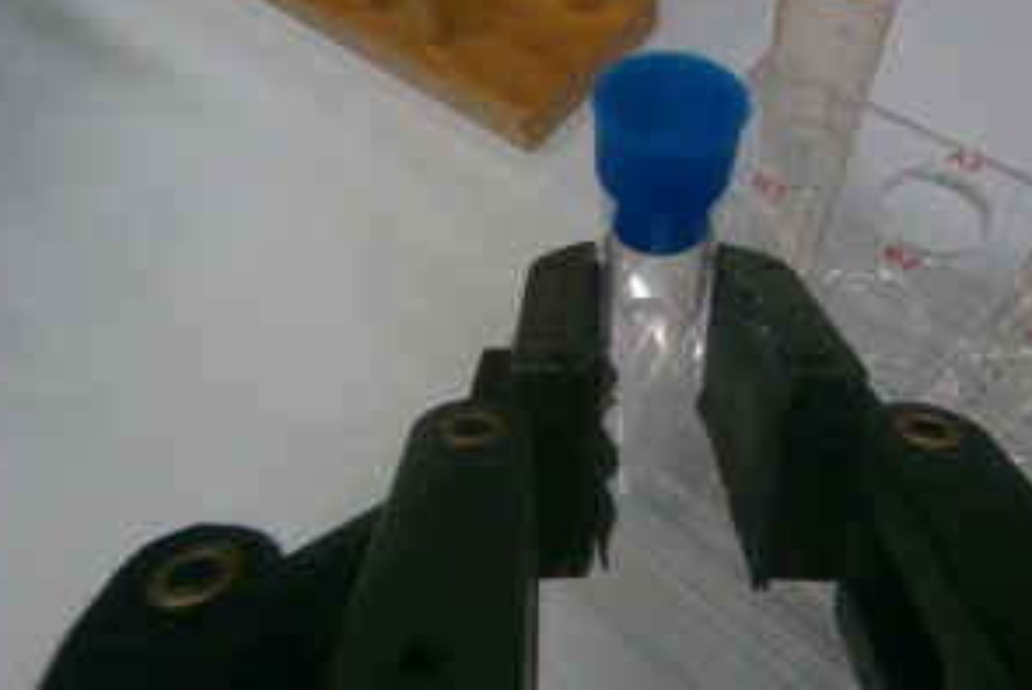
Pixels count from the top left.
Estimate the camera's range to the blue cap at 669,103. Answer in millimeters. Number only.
67
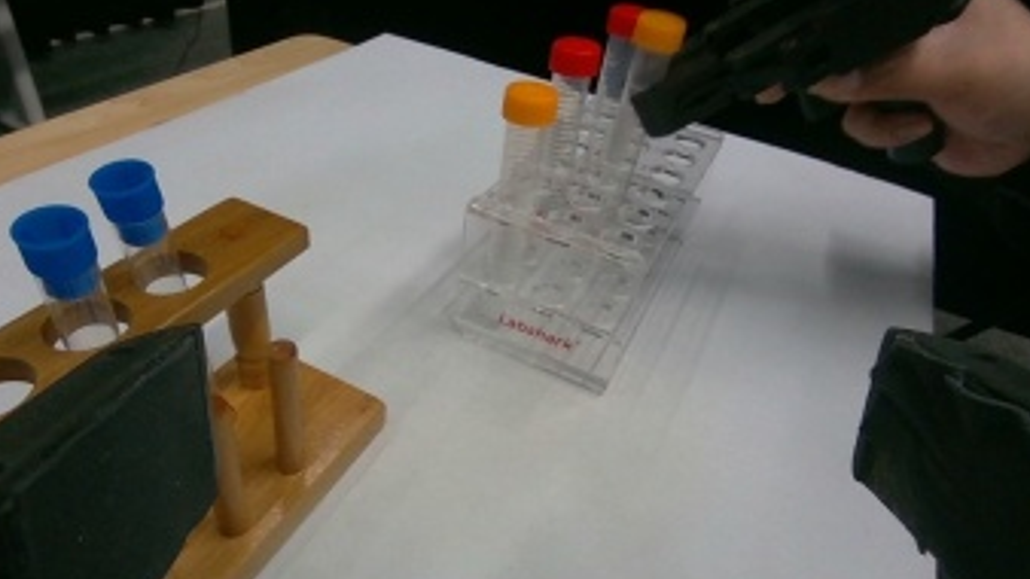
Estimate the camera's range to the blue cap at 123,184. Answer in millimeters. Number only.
176
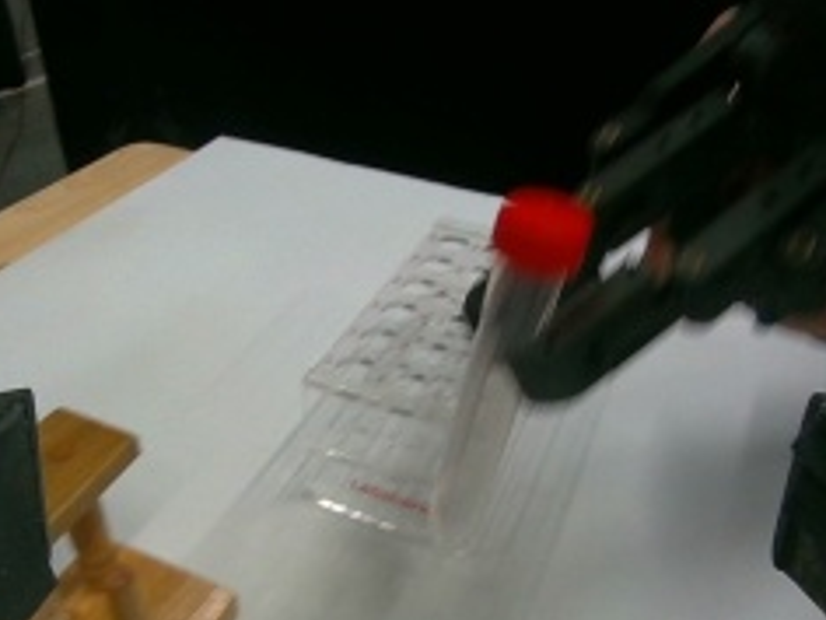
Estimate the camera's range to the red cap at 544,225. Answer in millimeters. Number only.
167
